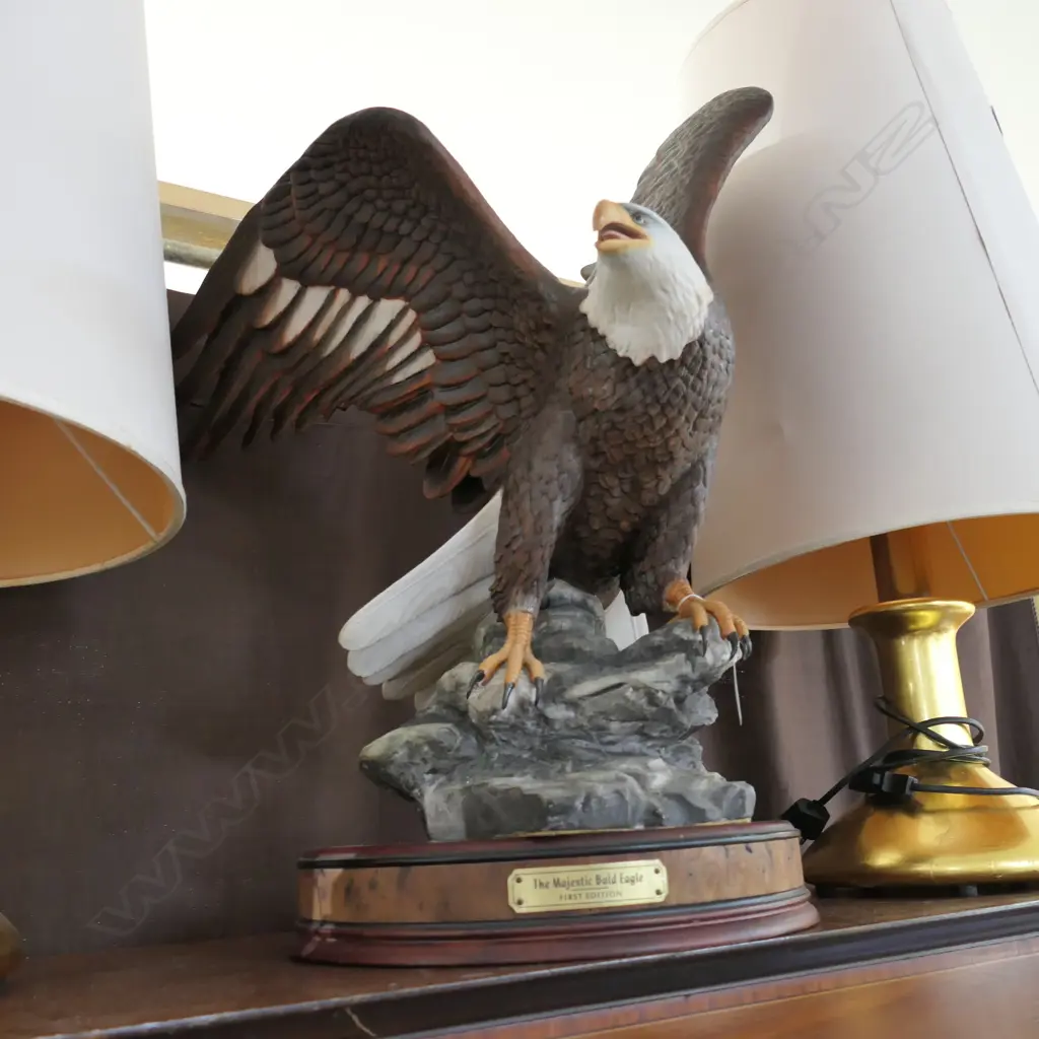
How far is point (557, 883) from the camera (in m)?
0.767
